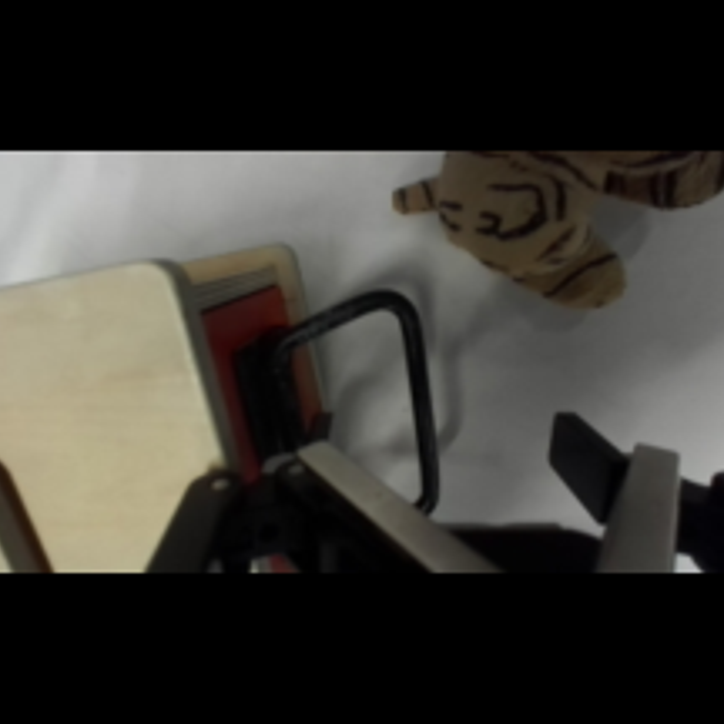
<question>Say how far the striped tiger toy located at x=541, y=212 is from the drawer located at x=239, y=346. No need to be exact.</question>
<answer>Somewhere around 4 inches.</answer>
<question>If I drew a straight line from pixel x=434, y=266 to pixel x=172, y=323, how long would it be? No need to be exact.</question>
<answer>The distance is about 5 inches.</answer>
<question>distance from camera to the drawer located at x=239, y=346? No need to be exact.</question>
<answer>Around 6 inches.</answer>
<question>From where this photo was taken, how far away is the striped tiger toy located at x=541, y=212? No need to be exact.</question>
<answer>Somewhere near 4 inches.</answer>
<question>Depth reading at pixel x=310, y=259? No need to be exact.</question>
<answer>8 inches.</answer>
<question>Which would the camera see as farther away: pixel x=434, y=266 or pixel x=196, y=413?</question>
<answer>Pixel x=434, y=266 is the farther one.</answer>
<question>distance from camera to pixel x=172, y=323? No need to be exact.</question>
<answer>About 4 inches.</answer>
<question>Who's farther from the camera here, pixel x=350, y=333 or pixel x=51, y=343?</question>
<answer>The more distant is pixel x=350, y=333.</answer>
